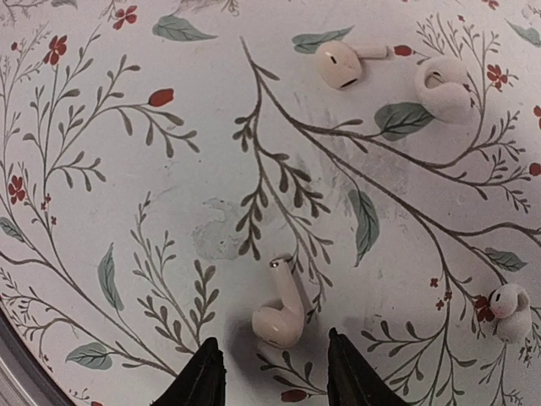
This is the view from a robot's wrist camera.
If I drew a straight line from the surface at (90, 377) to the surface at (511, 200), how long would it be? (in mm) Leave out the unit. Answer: 215
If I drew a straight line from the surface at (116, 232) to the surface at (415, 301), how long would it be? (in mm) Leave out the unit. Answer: 122
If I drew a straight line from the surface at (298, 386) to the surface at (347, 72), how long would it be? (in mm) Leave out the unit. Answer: 120
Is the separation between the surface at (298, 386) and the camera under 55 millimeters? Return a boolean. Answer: false
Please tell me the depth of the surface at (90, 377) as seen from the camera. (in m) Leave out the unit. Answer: 0.106
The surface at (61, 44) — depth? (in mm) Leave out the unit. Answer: 110
